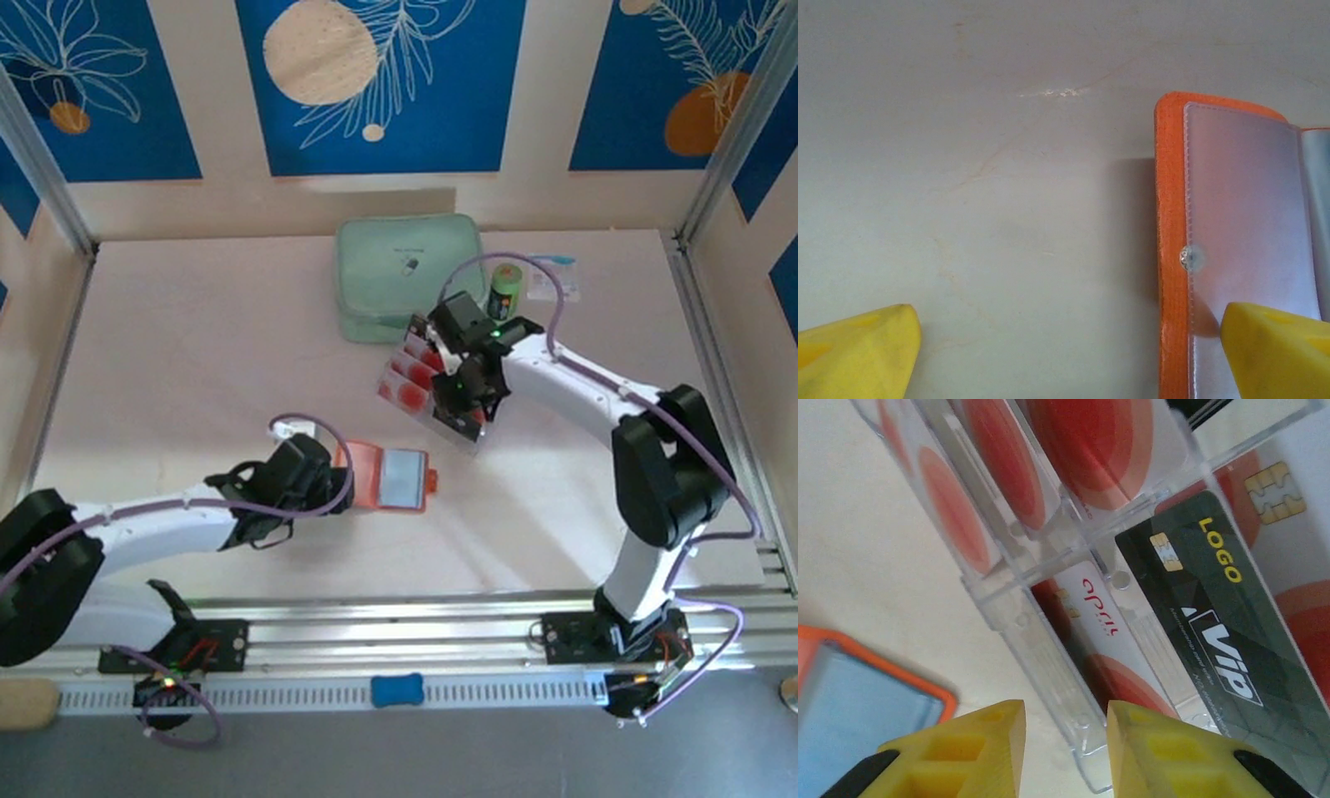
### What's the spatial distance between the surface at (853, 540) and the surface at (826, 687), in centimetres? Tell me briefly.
~8.0cm

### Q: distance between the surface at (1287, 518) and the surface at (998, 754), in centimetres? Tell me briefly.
I get 7.6cm.

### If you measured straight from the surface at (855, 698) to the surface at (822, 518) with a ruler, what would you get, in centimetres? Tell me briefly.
My estimate is 9.5cm.

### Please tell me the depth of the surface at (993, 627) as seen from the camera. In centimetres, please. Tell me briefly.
Roughly 16.6cm from the viewpoint.

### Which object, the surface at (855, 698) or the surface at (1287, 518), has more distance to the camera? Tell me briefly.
The surface at (855, 698) is more distant.

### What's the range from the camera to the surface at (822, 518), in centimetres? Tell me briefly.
Depth: 16.1cm.

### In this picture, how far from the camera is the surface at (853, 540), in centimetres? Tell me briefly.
Around 16.2cm.

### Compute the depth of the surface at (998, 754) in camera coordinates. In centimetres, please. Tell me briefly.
That's 6.4cm.

